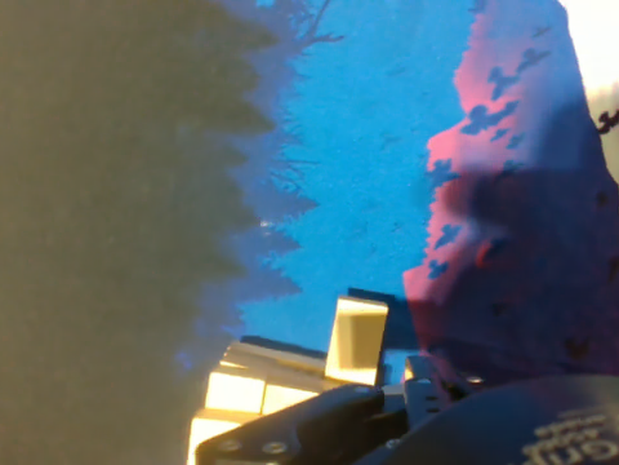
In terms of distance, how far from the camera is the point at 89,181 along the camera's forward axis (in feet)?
1.094

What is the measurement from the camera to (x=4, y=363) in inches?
13.30

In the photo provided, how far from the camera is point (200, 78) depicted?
32.9 centimetres

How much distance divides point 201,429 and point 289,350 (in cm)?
9.0

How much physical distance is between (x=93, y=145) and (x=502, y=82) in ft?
0.757

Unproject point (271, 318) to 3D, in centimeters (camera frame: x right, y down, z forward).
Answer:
(-2.2, 4.9, 33.1)

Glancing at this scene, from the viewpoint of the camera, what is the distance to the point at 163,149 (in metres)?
0.331

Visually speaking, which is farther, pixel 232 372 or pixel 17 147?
pixel 17 147

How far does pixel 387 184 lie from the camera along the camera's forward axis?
326 millimetres

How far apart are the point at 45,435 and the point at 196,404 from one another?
87 mm

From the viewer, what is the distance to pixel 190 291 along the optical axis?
333 millimetres

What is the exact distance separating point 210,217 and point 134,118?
0.228 feet

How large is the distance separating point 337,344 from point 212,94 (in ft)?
0.504

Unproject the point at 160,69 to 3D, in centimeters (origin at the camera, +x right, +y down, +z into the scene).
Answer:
(-8.3, -9.1, 32.9)

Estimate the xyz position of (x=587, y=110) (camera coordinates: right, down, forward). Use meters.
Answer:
(0.154, -0.067, 0.319)

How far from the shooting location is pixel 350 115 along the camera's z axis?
32.6cm

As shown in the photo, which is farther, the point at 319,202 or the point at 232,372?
the point at 319,202

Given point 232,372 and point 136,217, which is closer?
point 232,372

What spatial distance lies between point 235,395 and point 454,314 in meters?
0.134

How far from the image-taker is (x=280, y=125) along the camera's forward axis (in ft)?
1.075

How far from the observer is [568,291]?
322mm
